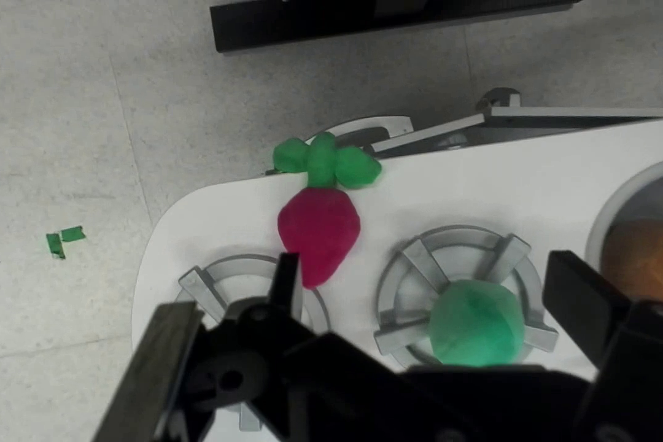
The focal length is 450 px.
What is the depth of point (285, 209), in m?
0.326
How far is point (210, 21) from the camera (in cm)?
74.7
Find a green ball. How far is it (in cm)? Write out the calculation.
Pixel: (477, 324)
Edge pixels: (429, 323), (523, 323)
Size in the image = 523 - 429 = 94 px
Physical size: about 6.0 cm
Distance from the camera = focal length * physical size / size in the image = 450 * 6.0 / 94 = 28.7 cm
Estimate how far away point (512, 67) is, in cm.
75.0
